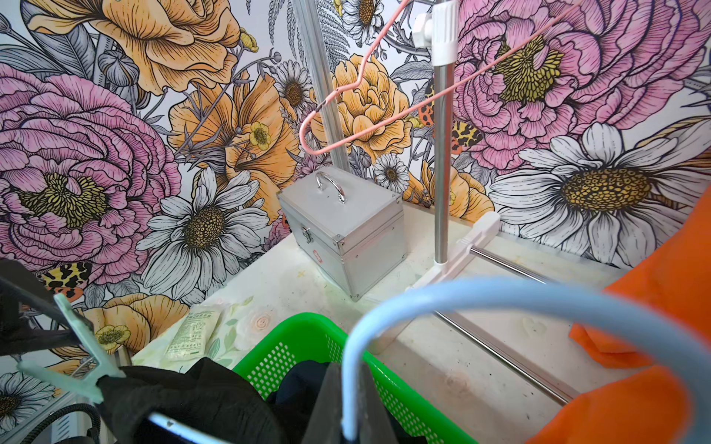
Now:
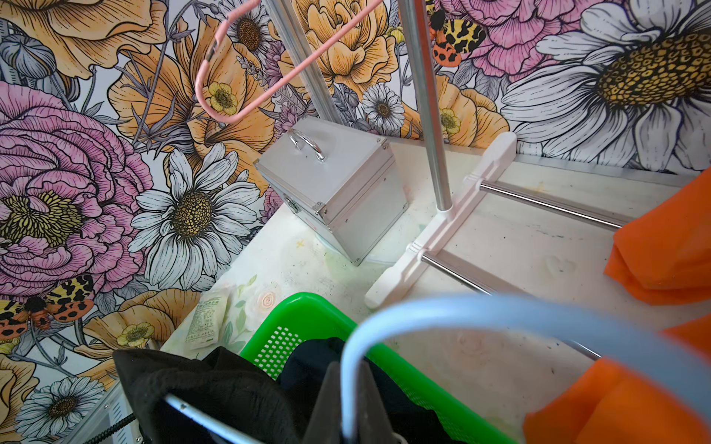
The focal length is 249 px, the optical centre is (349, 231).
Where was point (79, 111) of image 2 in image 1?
[141, 118]
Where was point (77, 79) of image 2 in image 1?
[150, 93]
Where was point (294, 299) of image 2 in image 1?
[300, 318]
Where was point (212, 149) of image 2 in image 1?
[239, 174]
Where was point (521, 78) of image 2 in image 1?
[506, 174]
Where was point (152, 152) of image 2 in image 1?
[188, 165]
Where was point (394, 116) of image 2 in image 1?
[400, 182]
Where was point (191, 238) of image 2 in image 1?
[196, 249]
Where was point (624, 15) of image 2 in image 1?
[579, 147]
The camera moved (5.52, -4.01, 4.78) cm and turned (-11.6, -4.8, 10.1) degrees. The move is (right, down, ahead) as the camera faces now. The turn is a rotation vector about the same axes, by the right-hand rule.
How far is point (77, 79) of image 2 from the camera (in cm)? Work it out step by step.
Same point in image 1: (150, 93)
Lens distortion: small, but non-square pixels can throw off triangulation
Estimated depth ≈ 39.4 cm
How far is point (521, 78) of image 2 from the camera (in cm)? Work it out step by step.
Same point in image 1: (506, 174)
Lens distortion: small, but non-square pixels can throw off triangulation
Estimated depth ≈ 39.4 cm
